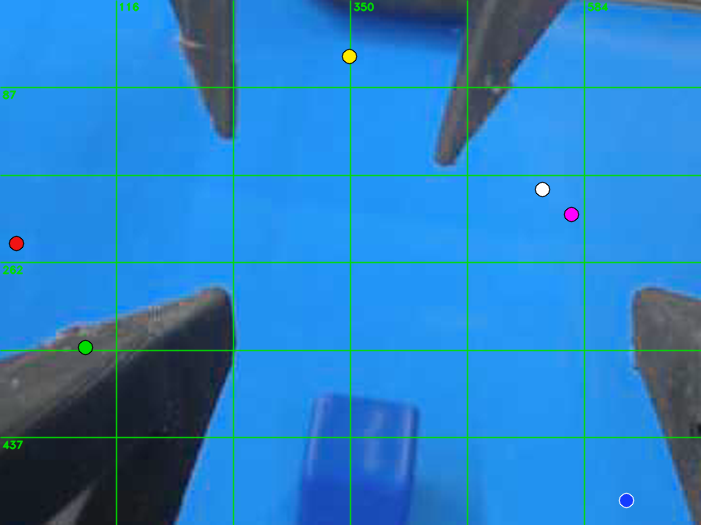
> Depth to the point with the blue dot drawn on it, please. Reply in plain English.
Estimated at 48.0 centimeters.
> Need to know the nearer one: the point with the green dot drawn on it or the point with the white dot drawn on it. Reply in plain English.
That would be the point with the green dot drawn on it.
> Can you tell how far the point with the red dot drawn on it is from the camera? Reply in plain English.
It's 55.0 centimeters away.
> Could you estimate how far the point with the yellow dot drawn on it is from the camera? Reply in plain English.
69.4 centimeters or so.
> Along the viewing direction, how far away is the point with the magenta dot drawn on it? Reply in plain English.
Close to 60.9 centimeters.
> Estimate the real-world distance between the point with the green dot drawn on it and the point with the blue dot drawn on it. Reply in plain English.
~38.7 centimeters
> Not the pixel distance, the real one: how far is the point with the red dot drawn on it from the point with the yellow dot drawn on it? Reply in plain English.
Roughly 22.8 centimeters.
